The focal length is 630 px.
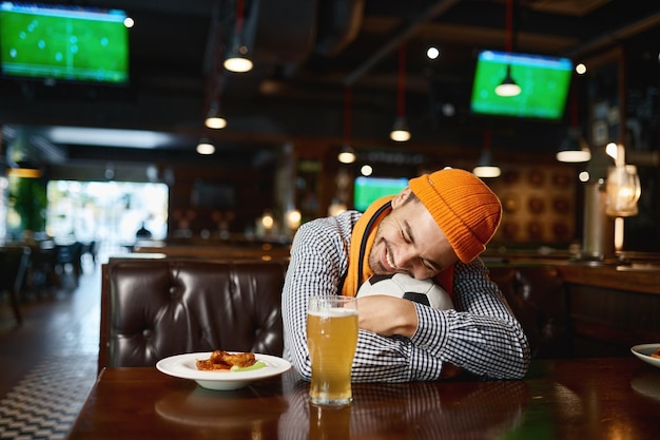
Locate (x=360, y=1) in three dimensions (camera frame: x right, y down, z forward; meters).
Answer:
(0.27, -1.95, 5.62)

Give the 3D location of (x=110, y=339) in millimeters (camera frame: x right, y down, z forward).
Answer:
(-725, 393, 2068)

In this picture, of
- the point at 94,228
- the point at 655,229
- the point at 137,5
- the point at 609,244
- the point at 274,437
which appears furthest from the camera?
the point at 94,228

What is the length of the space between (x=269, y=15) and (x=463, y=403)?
4761 millimetres

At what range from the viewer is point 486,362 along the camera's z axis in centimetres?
146

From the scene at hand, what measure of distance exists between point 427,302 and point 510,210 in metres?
10.6

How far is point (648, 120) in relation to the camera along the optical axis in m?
6.38

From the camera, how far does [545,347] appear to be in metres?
2.52

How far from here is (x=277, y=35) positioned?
570 cm

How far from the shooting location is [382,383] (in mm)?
1392

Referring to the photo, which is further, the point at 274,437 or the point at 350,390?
the point at 350,390

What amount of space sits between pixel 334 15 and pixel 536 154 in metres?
6.74

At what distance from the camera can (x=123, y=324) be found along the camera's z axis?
6.66ft

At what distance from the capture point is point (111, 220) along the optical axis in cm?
2069

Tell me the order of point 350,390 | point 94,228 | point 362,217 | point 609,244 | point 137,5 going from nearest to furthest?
point 350,390 < point 362,217 < point 609,244 < point 137,5 < point 94,228

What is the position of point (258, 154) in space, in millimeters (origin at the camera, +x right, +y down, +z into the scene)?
(-1860, -1708, 16391)

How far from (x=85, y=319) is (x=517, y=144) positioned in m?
8.04

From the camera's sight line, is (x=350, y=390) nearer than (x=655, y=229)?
Yes

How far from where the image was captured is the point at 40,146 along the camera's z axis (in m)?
14.8

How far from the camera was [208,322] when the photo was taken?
210cm

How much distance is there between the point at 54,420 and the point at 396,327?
2.98 meters

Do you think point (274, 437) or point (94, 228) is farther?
point (94, 228)

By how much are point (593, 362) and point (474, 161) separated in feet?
34.1
